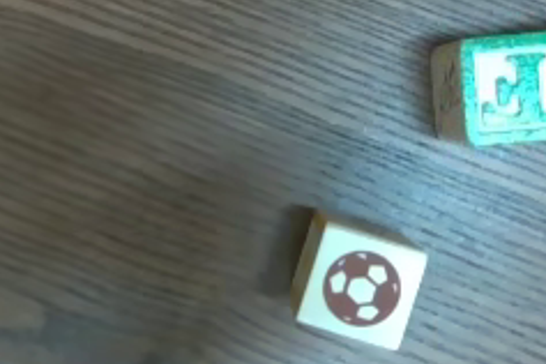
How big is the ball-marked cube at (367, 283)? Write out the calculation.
Physical span ≈ 3.3 cm
Endpoints: (300, 264), (415, 298)
Span in pixels = √((415 − 300)² + (298 − 264)²) = 120 px
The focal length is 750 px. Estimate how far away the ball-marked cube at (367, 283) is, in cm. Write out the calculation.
Depth = focal length × physical span / span in pixels = 750 × 3.3 / 120 = 20.6 cm
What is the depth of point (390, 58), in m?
0.240
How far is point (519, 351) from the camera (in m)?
0.241
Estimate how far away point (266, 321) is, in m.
0.242
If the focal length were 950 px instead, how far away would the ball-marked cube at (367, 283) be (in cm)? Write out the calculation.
Depth = focal length × physical span / span in pixels = 950 × 3.3 / 120 = 26.1 cm
